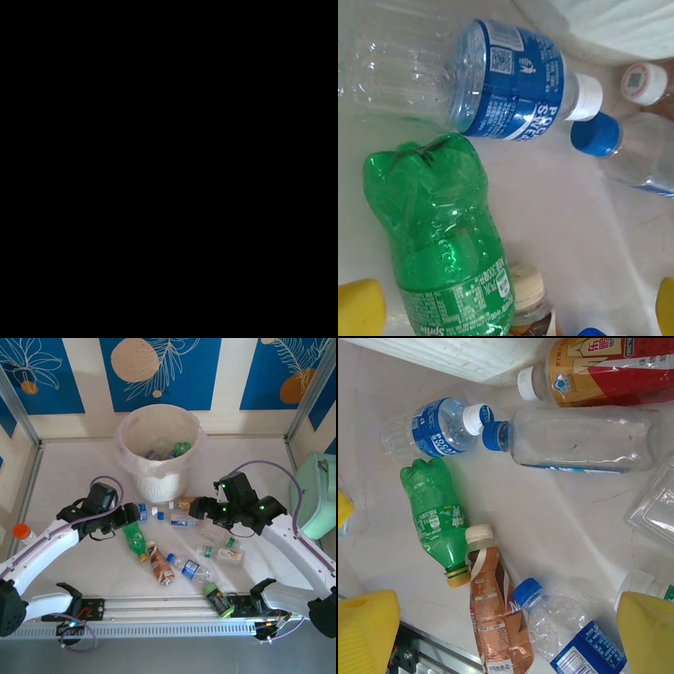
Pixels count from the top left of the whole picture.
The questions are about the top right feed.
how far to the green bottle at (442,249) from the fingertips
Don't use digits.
Seventy-four millimetres
